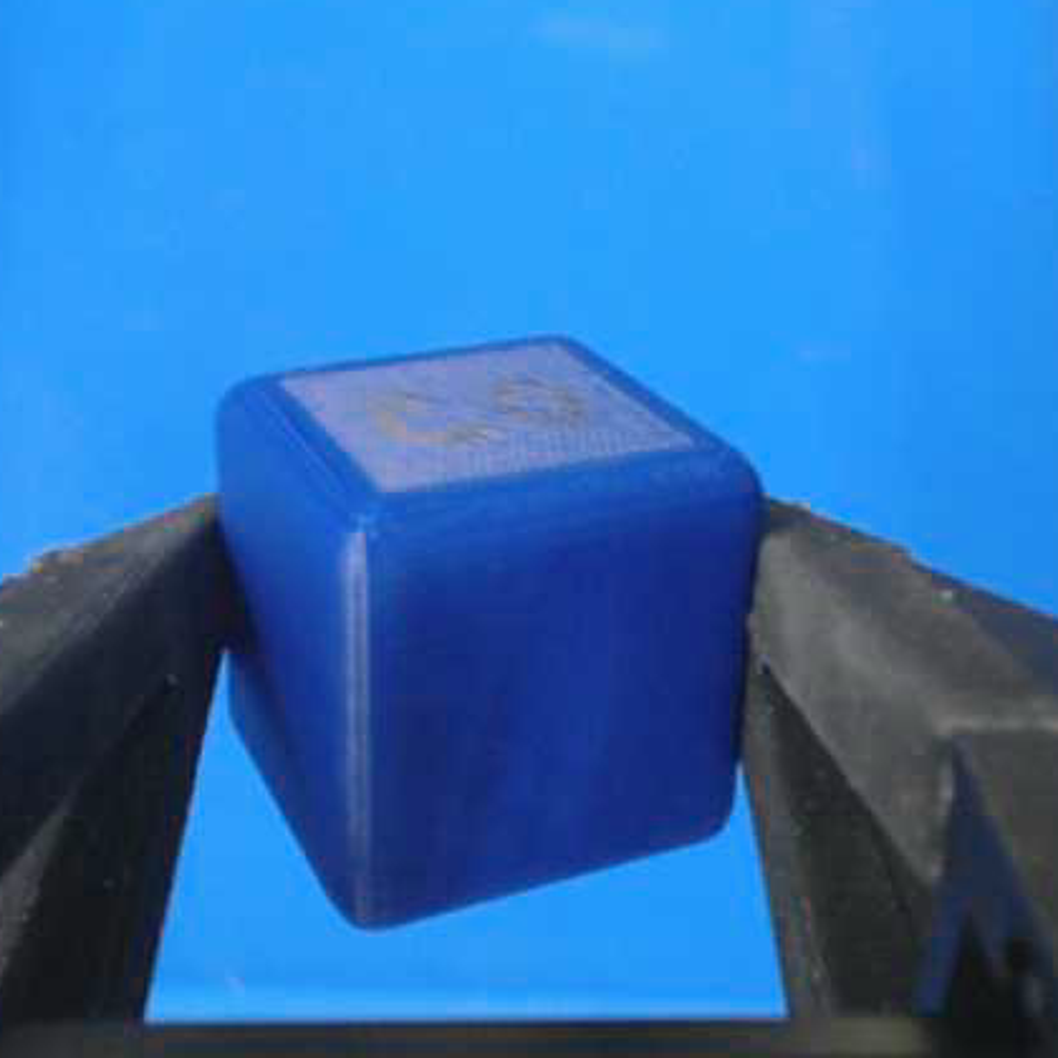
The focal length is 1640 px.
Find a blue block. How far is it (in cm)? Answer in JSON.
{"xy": [481, 632], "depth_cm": 13.3}
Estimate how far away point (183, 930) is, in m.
0.32
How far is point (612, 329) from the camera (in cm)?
37.5
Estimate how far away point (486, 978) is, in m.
0.33
